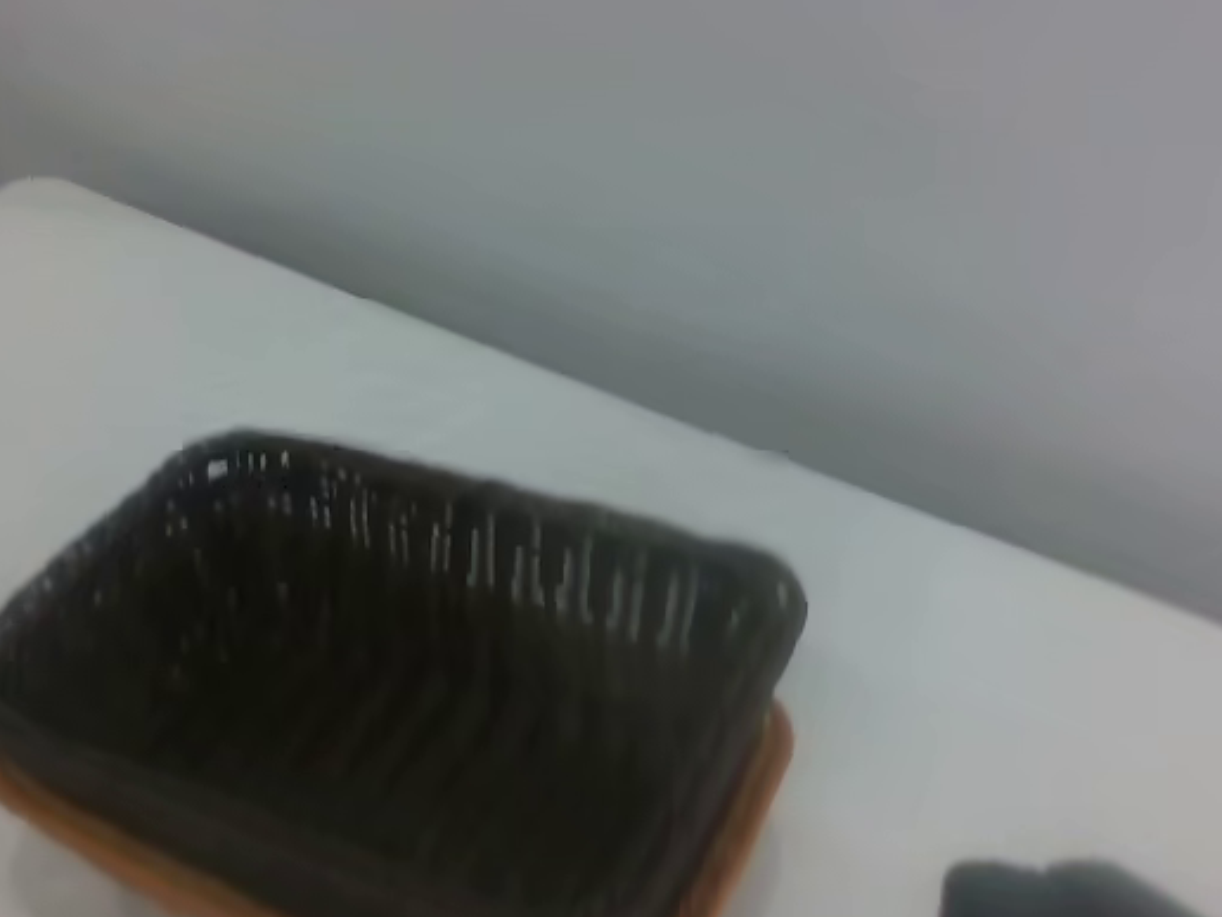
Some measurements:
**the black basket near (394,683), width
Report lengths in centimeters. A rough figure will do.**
29 cm

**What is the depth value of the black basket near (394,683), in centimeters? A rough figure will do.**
68 cm

